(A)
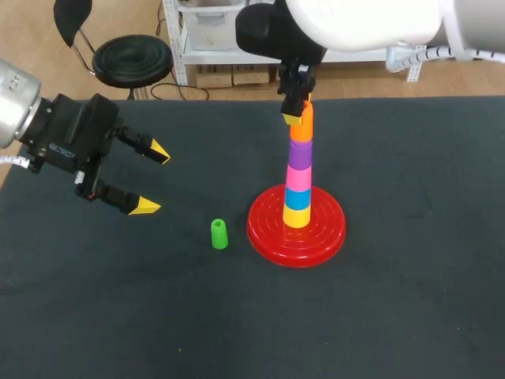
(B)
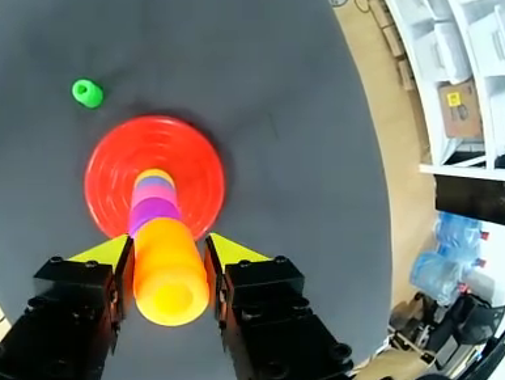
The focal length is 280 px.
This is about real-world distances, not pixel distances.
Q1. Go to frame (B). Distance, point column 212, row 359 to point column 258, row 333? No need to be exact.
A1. Close to 17 inches.

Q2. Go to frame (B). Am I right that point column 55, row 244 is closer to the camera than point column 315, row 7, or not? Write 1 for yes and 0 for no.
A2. 1

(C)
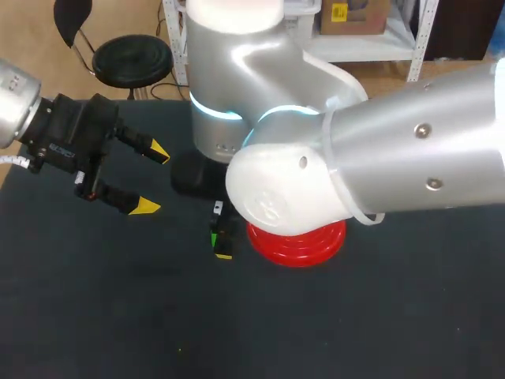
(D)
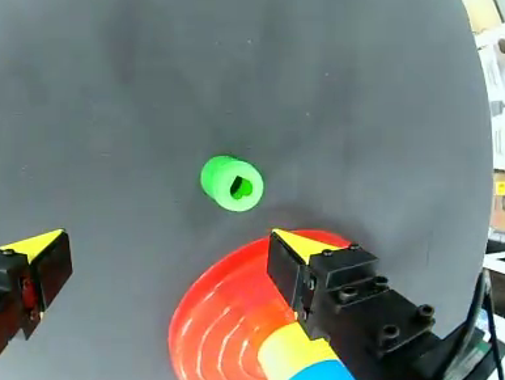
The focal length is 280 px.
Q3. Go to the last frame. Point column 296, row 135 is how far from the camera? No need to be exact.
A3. I'd say 7 inches.

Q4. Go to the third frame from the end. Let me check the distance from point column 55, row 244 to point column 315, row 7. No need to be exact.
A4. Around 21 inches, point to point.

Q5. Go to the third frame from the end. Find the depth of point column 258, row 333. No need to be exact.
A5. That's 3 inches.

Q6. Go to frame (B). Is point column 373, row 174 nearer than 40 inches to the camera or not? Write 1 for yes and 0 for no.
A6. 1

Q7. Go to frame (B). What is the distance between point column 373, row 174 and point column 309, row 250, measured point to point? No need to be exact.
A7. It's about 6 inches.

